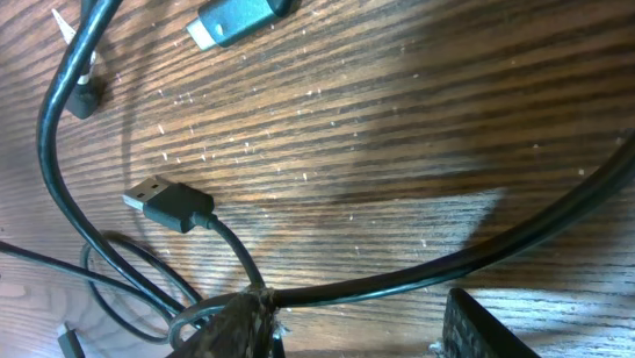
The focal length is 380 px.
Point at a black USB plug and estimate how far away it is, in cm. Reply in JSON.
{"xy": [174, 205], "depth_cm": 13.0}
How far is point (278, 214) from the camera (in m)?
0.124
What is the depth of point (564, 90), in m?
0.073
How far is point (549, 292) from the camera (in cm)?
9.2
